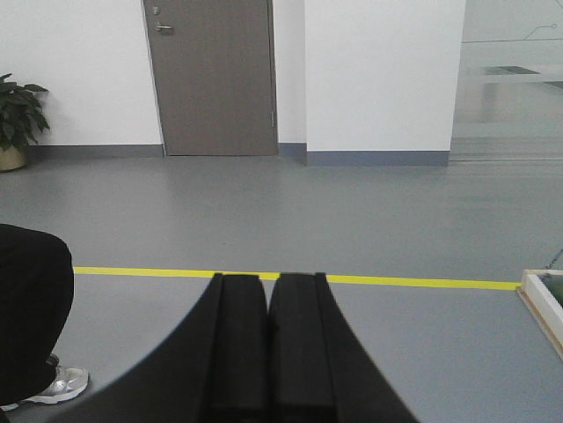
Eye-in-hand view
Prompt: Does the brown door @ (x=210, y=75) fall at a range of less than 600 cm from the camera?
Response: yes

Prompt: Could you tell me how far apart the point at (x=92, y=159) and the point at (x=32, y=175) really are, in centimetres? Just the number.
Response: 45

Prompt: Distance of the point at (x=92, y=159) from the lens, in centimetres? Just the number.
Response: 350

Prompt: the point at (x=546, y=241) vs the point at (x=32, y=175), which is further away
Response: point at (x=32, y=175)

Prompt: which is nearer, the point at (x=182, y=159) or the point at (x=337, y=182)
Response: point at (x=337, y=182)

